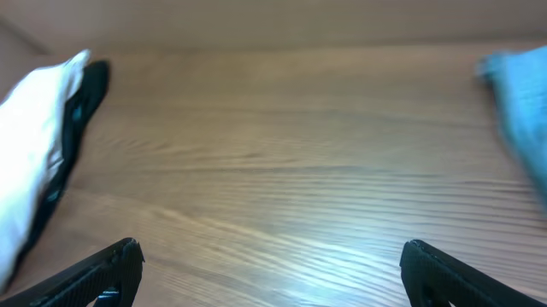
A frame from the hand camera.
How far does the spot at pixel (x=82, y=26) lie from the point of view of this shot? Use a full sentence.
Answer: In camera coordinates, the spot at pixel (x=82, y=26) has a depth of 66.7 cm.
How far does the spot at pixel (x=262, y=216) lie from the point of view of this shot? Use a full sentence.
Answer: In camera coordinates, the spot at pixel (x=262, y=216) has a depth of 41.1 cm.
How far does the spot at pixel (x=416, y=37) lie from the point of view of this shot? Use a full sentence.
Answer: In camera coordinates, the spot at pixel (x=416, y=37) has a depth of 48.3 cm.
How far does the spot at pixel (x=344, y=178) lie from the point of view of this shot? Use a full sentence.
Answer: In camera coordinates, the spot at pixel (x=344, y=178) has a depth of 40.6 cm.
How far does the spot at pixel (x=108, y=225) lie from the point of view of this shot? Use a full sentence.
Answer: In camera coordinates, the spot at pixel (x=108, y=225) has a depth of 47.5 cm.
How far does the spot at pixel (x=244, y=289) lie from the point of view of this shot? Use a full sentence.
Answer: In camera coordinates, the spot at pixel (x=244, y=289) has a depth of 36.8 cm.
